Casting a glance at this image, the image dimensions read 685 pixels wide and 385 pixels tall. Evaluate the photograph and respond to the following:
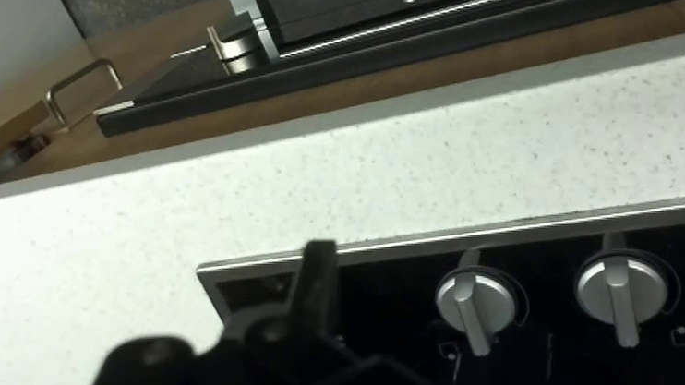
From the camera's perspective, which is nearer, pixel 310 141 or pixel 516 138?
pixel 516 138

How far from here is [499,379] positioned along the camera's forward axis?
0.379 meters

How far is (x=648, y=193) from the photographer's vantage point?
0.996ft

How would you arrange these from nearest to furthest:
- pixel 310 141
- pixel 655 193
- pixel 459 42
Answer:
pixel 655 193
pixel 310 141
pixel 459 42

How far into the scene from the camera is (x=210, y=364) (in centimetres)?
11.7

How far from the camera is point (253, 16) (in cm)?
63.4

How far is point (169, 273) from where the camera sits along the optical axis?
43.6 centimetres

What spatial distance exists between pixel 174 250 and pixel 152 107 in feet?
0.578

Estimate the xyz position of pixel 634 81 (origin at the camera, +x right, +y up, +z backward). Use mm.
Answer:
(125, 47, -281)

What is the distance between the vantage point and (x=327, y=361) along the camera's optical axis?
108 millimetres

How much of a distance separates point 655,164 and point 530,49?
0.455ft

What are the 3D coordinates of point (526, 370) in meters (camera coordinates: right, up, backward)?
(0.103, -0.099, -0.373)

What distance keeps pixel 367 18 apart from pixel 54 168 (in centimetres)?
28.5

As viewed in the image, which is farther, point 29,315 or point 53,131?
point 53,131

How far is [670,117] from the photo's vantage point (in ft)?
0.930

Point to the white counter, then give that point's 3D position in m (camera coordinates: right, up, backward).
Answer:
(438,162), at (0.048, 0.015, -0.330)

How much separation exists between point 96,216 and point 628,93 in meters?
0.317

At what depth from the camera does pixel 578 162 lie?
0.307 m
